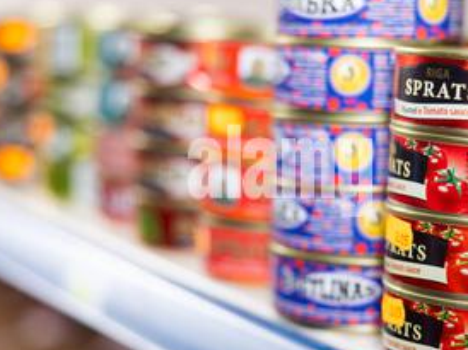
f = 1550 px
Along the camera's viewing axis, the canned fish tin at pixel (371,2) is 82.0 cm out.
